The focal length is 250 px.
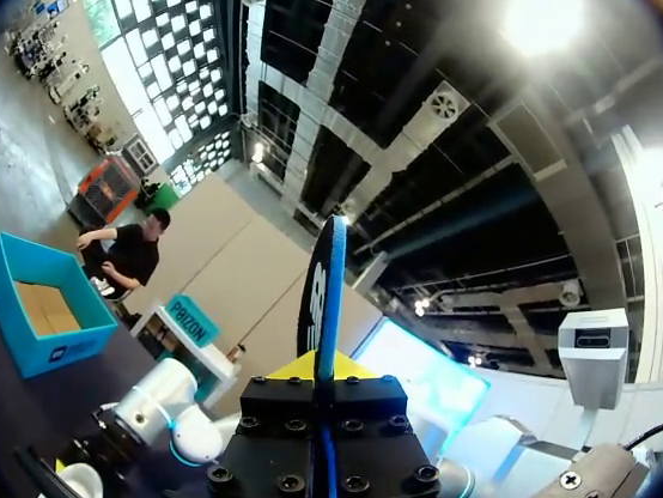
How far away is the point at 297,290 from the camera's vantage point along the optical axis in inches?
88.66

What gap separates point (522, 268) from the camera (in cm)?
351.9

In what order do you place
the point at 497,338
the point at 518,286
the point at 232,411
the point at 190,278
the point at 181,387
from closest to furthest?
1. the point at 181,387
2. the point at 232,411
3. the point at 190,278
4. the point at 518,286
5. the point at 497,338

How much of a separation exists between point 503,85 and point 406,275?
480.5 cm

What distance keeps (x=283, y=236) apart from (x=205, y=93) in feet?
16.723

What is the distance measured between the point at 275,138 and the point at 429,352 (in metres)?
5.559

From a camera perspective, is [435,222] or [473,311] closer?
[435,222]

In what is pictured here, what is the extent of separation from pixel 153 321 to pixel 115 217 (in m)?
2.290

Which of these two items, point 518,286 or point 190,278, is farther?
point 518,286

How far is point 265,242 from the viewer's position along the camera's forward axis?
2.373m

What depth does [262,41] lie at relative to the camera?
338.3cm

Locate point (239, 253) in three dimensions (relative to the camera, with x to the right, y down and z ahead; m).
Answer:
(-0.870, 0.037, 2.302)

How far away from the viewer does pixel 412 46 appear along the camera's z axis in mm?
2337

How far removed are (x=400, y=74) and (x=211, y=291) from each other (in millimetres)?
3516

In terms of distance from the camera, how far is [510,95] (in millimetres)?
1991

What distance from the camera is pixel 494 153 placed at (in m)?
2.770

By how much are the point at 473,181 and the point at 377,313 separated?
102.11 inches

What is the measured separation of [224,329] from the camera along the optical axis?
204.1 centimetres

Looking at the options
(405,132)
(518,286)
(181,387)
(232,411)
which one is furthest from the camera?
(518,286)

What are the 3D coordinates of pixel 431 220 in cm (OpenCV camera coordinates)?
(185.2, -52.7, 442.4)

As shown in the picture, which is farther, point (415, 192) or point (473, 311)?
point (473, 311)

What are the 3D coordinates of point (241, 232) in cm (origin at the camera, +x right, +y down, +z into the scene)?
(-88.4, -16.1, 236.9)

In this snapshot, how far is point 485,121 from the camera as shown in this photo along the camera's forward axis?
2.553 meters
